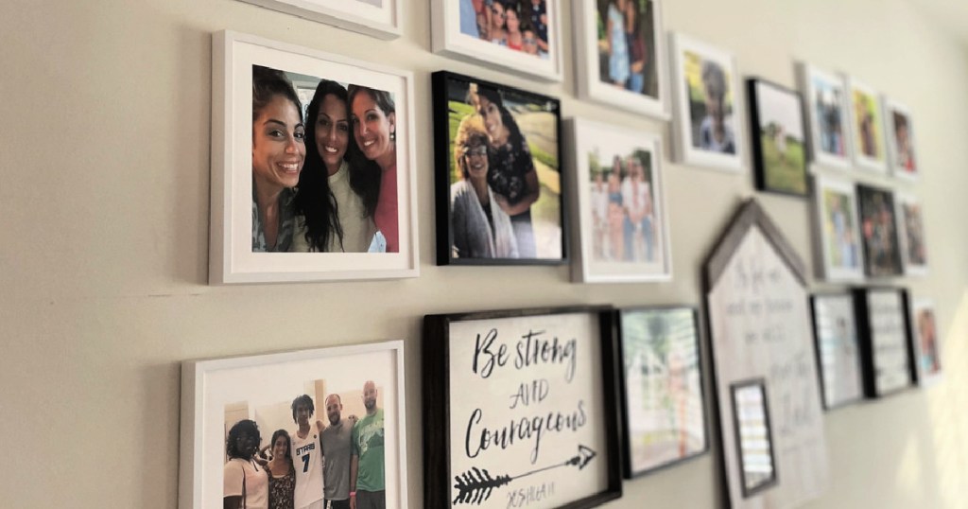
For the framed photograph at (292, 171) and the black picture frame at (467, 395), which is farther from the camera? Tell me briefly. The more distant is the black picture frame.
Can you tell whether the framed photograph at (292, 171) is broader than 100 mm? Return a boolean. true
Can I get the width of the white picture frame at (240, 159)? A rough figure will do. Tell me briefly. About 215 mm, judging by the image.
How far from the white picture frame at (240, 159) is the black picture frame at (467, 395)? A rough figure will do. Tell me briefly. The distance is about 330 mm.
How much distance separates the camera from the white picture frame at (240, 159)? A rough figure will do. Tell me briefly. 754 mm, roughly.
